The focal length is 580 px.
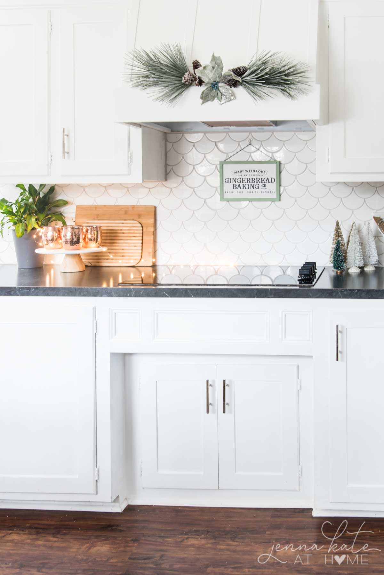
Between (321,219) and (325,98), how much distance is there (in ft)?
2.15

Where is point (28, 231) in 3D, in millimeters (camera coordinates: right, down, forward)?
(-855, -296, 3043)

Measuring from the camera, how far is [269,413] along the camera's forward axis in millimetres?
2461

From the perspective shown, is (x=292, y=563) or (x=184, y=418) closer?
(x=292, y=563)

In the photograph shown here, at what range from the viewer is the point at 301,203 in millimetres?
3010

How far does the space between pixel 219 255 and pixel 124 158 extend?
2.43 ft

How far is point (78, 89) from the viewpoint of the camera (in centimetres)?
271

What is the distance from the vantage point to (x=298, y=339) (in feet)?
7.74

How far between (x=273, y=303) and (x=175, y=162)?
111 cm

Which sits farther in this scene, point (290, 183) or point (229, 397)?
point (290, 183)

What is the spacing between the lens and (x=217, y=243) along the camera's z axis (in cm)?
309

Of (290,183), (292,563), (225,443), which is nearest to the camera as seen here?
(292,563)

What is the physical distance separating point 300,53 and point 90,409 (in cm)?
171

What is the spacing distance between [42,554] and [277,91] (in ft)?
6.63

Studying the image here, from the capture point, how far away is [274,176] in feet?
9.84

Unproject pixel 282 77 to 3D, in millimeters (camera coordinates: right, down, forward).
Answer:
(359, -831, 2297)

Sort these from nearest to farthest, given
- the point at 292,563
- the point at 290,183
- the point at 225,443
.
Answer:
the point at 292,563
the point at 225,443
the point at 290,183

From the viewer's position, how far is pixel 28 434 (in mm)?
2506

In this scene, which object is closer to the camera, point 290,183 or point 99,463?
point 99,463

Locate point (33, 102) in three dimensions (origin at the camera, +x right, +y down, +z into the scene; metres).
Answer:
(-0.75, -0.88, 2.75)

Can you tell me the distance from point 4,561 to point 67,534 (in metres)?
0.27

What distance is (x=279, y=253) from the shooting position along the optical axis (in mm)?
3057

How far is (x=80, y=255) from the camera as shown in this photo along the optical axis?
3.04 meters
